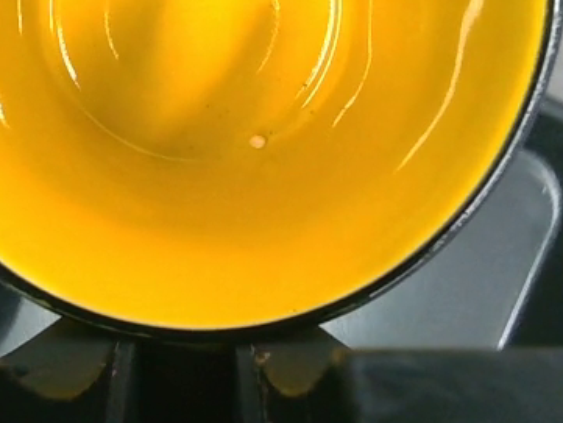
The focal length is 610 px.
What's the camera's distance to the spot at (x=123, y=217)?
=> 10.6 centimeters
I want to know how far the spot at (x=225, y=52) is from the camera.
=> 13.5 centimeters
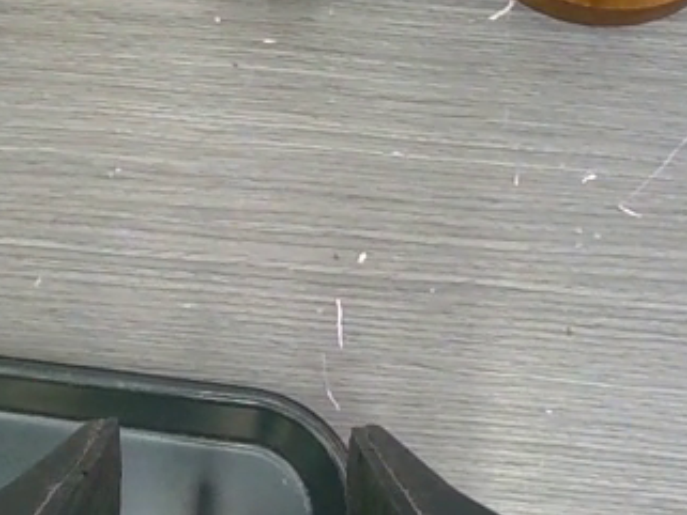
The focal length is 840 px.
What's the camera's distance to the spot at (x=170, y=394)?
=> 25.2 centimeters
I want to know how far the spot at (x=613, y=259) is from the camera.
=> 30.4 centimeters
